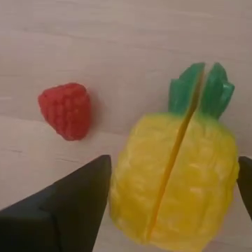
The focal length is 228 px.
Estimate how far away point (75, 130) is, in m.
0.112
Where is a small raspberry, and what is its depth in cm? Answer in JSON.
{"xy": [66, 110], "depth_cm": 10.5}
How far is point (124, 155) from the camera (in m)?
0.089
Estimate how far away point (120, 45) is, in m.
0.119
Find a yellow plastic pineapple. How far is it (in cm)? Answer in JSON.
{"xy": [174, 178], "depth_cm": 8.1}
